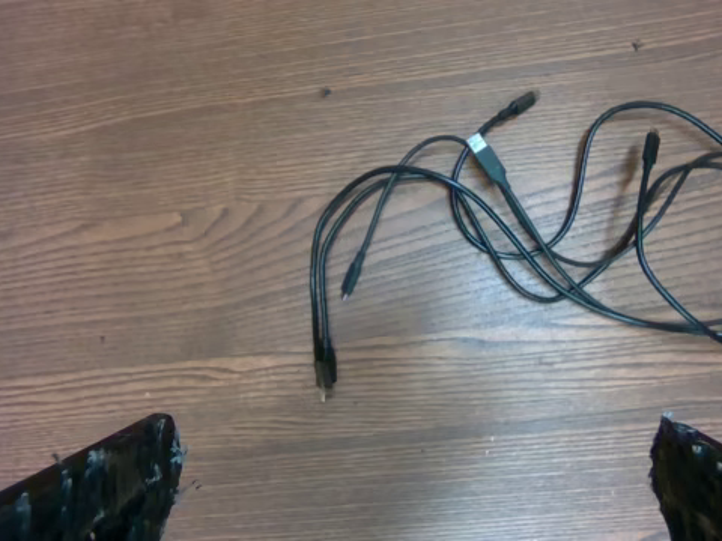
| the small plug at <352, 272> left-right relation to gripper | Left. |
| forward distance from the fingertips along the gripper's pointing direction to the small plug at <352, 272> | 281 mm. |
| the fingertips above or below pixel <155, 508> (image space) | Above. |
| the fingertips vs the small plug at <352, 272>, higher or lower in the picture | Lower. |
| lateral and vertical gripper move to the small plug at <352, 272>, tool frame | Left 56 mm, down 102 mm. |
